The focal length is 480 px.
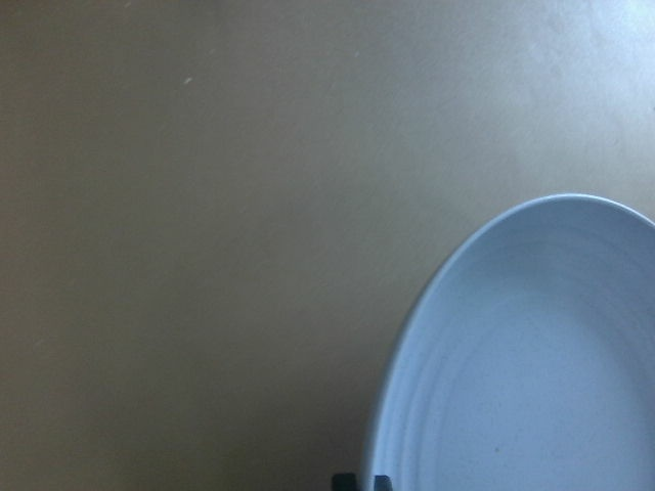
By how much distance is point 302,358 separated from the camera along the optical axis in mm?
214

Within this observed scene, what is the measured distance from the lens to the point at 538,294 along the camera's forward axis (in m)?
0.210

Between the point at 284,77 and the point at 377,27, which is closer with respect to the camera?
the point at 284,77

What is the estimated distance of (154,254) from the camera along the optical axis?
195 mm

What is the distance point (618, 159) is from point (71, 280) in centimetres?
35.2

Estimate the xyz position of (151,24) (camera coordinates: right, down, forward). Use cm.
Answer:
(-7.9, -10.0, 21.2)

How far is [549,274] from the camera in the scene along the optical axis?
0.688 feet

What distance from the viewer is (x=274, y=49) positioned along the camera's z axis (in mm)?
237

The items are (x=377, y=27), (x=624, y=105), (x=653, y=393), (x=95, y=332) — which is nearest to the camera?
(x=95, y=332)

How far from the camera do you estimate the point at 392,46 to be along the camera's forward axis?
0.269 metres

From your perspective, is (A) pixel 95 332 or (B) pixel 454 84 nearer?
(A) pixel 95 332

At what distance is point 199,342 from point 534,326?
144mm

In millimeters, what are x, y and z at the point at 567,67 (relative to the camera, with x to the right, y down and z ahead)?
(168, -127, 333)

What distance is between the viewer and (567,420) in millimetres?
209

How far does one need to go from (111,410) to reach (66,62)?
140 mm

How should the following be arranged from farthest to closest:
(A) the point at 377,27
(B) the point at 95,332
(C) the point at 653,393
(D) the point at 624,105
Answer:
(D) the point at 624,105 > (A) the point at 377,27 > (C) the point at 653,393 > (B) the point at 95,332

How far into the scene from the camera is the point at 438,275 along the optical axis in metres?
0.173

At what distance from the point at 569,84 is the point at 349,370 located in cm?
25.7

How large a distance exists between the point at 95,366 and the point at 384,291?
13.2 centimetres

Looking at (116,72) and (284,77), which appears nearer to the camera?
(116,72)

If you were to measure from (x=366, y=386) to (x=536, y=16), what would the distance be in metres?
0.279

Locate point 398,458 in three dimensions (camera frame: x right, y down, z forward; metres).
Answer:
(0.025, 0.075, 0.169)

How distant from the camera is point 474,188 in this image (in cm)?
27.5
